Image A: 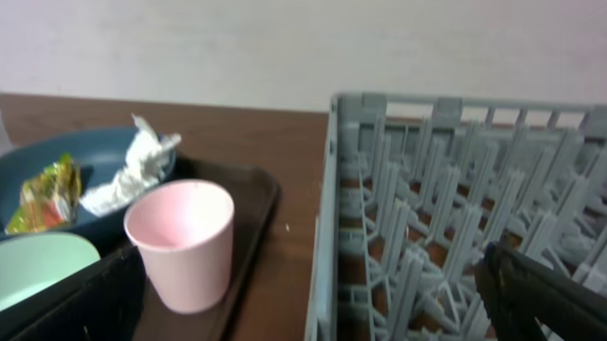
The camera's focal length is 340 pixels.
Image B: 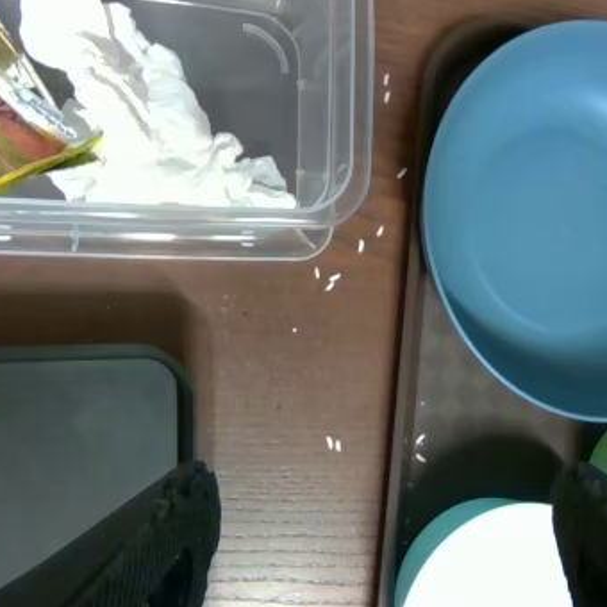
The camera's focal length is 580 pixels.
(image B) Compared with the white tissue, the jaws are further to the right in the image.
